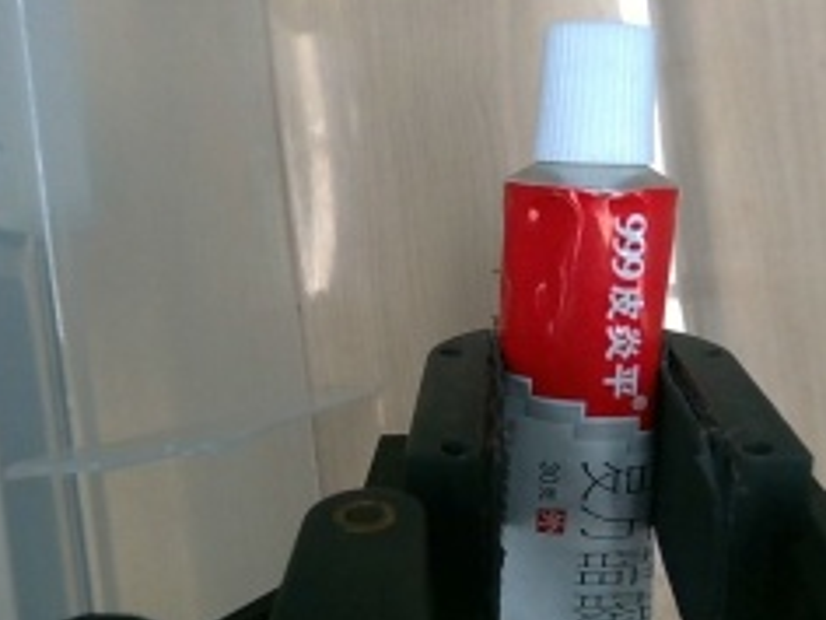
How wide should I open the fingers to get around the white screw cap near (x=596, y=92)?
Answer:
1.4 centimeters.
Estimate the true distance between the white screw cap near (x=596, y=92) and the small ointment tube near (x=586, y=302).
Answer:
2.6 centimeters.
